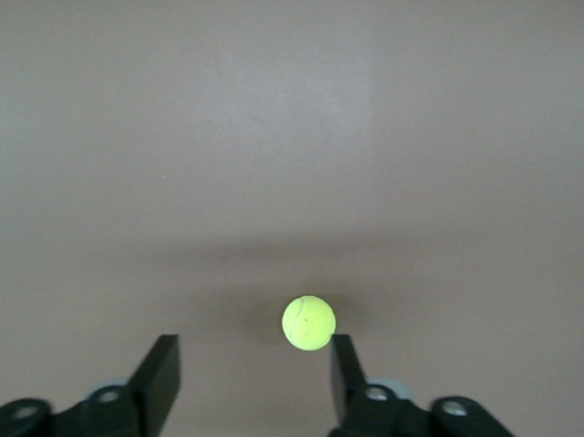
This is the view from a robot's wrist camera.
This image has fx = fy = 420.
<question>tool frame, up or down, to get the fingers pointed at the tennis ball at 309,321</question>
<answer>down</answer>
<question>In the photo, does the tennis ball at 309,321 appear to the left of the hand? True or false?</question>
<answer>false</answer>
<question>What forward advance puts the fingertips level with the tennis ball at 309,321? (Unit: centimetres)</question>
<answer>roughly 31.4cm</answer>
